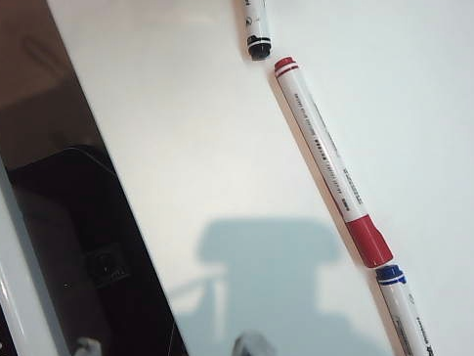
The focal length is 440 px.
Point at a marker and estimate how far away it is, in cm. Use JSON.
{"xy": [392, 280], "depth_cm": 27.4}
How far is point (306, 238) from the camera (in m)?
0.291
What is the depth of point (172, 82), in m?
0.307
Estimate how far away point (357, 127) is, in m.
0.299
